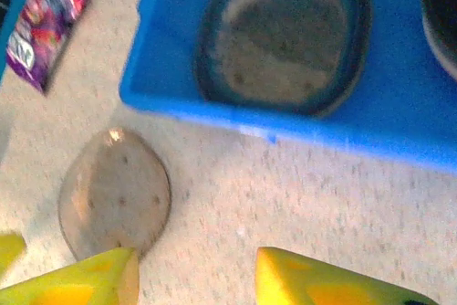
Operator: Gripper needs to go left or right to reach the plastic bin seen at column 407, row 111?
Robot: Right.
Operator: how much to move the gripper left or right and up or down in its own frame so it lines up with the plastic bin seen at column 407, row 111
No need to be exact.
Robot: Right 6 inches; down 1 inch.
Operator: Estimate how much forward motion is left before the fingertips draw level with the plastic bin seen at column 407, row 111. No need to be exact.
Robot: 7 inches.
